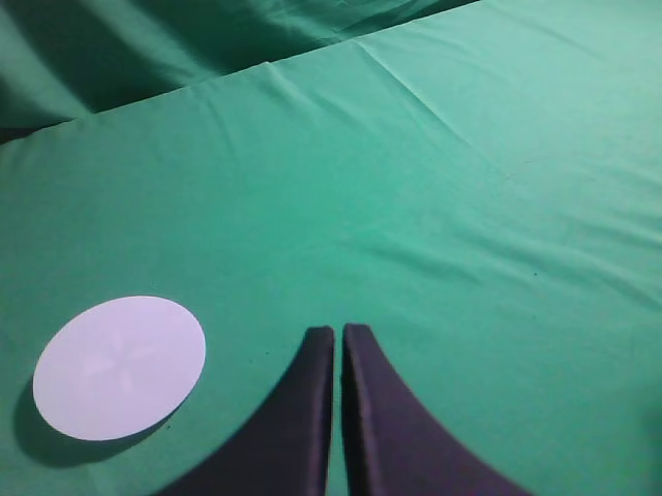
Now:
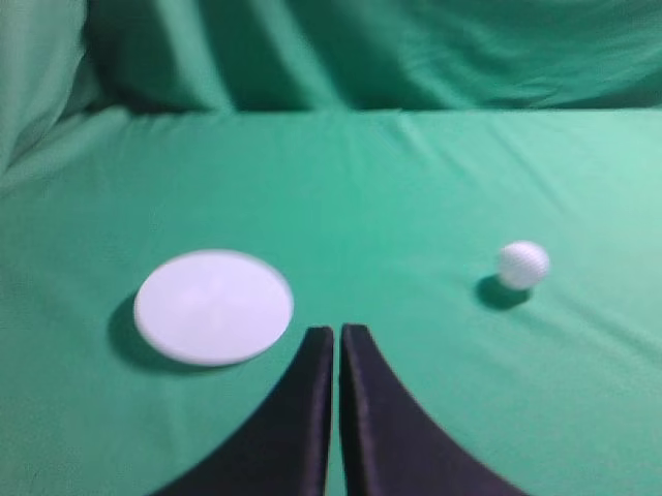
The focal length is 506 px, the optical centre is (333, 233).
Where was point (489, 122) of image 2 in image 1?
[362, 48]
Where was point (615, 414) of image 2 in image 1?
[530, 345]
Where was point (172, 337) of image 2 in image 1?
[85, 415]
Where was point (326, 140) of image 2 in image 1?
[197, 121]
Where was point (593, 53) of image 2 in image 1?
out of view
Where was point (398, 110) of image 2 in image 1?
[266, 61]
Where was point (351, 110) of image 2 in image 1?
[218, 75]
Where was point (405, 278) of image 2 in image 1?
[312, 261]
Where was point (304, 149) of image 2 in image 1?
[176, 139]
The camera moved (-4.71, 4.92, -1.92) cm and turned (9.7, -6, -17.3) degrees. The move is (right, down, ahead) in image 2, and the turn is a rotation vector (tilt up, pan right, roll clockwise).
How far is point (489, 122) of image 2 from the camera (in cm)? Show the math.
Same point in image 1: (362, 48)
Lens distortion: small
Without the rotation = (362, 48) rotated by (-9.7, 6, 17.3) degrees = (453, 161)
Parallax in y = 161 - 122 = 39 px
Pixels from centre = 161 - 233 = -72 px
Depth = (focal length * move down - pixels from centre * move ahead) / parallax = (506 * 4.92 - (-72) * (-1.92)) / 39 = (2489.52 - 138.24) / 39 = 2351.28 / 39 = 60.3 cm
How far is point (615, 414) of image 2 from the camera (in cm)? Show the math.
Same point in image 1: (530, 345)
Lens distortion: small
Without the rotation = (530, 345) rotated by (-9.7, 6, 17.3) degrees = (547, 516)
Parallax in y = 516 - 414 = 102 px
Pixels from centre = 516 - 233 = 283 px
Depth = (focal length * move down - pixels from centre * move ahead) / parallax = (506 * 4.92 - 283 * (-1.92)) / 102 = (2489.52 - (-543.36)) / 102 = 3032.88 / 102 = 29.7 cm
